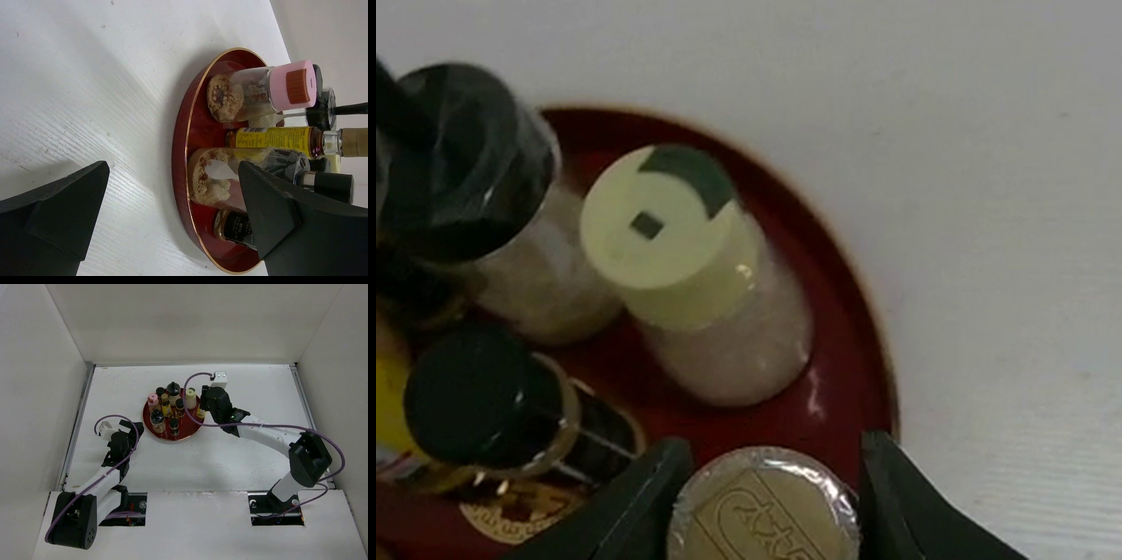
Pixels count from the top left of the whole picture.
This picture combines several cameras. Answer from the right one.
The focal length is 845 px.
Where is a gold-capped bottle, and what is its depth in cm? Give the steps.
Pixel: (763, 546)
Opposite edges: (665, 551), (858, 551)
Apparent size = 858 - 665 = 193 px
Real size ~ 2.7 cm
Depth = focal length * real size / apparent size = 845 * 2.7 / 193 = 11.8 cm
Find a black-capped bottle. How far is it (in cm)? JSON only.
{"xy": [477, 401], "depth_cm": 23.4}
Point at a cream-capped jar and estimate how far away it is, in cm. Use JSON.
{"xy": [667, 221], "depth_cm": 24.1}
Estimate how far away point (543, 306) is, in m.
0.32
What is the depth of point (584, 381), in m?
0.35
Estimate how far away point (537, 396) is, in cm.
23.9
